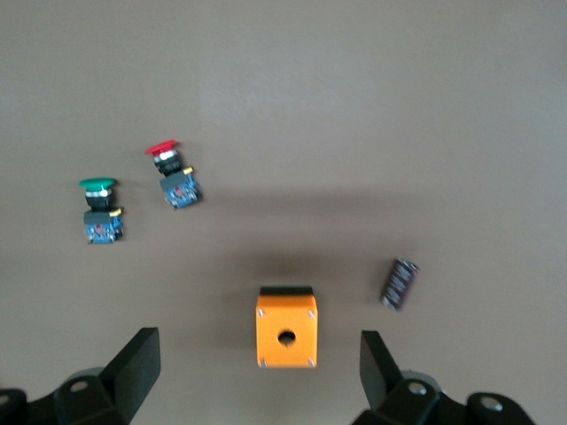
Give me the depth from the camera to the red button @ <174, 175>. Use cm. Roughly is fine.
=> 40
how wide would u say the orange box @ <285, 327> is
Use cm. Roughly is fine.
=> 7
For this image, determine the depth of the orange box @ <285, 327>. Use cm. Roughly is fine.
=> 41
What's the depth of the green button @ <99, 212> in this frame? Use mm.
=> 411
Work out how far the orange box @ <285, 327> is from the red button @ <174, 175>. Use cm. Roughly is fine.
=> 22
